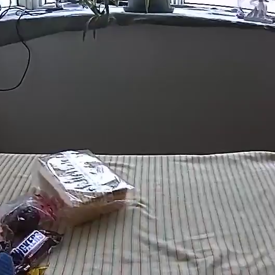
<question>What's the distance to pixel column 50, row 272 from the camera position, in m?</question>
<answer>0.284 metres.</answer>
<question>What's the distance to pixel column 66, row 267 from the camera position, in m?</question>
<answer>0.291 metres.</answer>
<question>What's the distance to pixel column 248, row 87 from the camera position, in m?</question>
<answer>0.835 metres.</answer>
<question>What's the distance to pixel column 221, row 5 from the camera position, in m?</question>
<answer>1.443 metres.</answer>
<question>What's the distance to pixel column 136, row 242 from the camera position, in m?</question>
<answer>0.327 metres.</answer>
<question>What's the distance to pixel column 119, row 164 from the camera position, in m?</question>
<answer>0.472 metres.</answer>
